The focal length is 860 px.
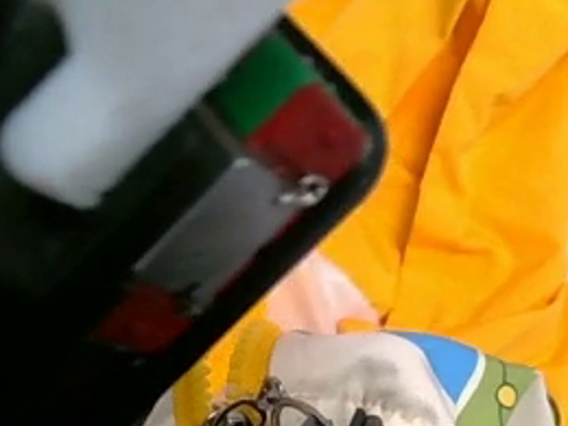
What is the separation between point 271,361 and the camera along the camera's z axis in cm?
15.6

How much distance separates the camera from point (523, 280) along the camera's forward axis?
0.366 m

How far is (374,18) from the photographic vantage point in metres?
0.382

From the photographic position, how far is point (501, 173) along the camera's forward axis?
0.390m

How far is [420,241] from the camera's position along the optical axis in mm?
374

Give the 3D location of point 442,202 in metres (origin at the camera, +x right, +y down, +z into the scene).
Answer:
(0.070, -0.005, 0.374)

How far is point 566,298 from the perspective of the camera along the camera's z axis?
1.228 ft

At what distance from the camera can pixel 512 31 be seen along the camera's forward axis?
392mm

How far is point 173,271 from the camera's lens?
2.12 inches

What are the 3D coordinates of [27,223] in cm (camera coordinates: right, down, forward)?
(-1.3, 0.1, 4.6)

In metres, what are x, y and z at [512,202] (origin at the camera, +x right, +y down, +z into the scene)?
(0.103, -0.005, 0.382)

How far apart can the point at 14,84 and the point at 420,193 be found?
33.7 centimetres

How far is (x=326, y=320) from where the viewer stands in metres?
0.359
